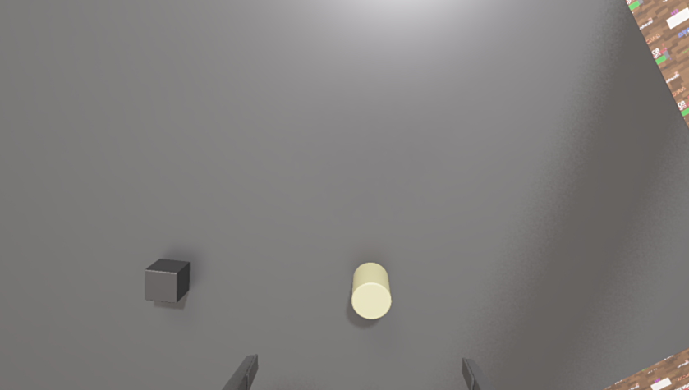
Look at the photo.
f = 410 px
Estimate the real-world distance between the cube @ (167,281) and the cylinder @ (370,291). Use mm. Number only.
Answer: 197
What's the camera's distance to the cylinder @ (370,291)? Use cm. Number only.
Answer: 37
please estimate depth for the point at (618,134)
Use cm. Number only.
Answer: 38
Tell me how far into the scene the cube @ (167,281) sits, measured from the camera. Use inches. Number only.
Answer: 16
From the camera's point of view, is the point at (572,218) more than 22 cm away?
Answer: Yes.
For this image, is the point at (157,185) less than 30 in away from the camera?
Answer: Yes.
